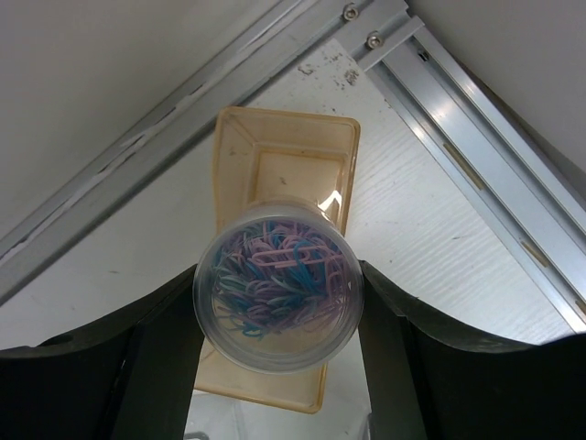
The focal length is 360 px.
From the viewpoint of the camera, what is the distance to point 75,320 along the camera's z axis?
0.28m

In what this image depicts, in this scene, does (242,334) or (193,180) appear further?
(193,180)

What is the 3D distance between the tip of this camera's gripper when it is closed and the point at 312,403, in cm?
10.4

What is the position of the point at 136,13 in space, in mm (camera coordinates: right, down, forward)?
(-91, -120, 205)

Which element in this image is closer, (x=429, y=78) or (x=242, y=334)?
(x=242, y=334)

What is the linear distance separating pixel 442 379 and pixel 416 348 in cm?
1.4

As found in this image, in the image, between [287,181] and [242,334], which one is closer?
[242,334]

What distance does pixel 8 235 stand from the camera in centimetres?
31.1

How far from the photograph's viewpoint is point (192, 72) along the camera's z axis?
29.3 cm

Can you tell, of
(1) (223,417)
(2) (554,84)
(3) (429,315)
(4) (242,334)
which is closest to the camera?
(3) (429,315)

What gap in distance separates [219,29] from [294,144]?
4.32 inches

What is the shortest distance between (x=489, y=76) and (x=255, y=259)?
0.786ft

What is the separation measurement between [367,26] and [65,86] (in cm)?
21.7

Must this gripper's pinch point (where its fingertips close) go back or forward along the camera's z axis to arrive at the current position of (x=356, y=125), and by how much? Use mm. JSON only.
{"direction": "forward", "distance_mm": 82}

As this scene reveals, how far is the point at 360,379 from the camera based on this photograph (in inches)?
9.95

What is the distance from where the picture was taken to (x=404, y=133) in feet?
0.84

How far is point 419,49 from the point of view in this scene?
0.895 feet

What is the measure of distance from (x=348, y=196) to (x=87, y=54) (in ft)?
0.60

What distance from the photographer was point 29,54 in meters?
0.18

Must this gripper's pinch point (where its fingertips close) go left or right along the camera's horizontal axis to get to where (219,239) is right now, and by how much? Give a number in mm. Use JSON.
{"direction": "left", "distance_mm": 21}

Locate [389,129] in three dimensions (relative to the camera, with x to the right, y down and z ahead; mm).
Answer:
(67, -66, 257)

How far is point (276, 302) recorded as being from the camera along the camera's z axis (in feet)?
0.43

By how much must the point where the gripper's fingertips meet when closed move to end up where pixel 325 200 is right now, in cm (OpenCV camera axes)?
(2.7, -3.5, 11.1)

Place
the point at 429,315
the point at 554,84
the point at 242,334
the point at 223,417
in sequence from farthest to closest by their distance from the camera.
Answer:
the point at 223,417, the point at 554,84, the point at 242,334, the point at 429,315

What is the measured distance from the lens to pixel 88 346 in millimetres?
67

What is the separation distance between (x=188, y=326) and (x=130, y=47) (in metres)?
0.19

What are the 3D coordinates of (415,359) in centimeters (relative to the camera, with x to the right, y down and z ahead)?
(2.5, 2.9, 7.5)
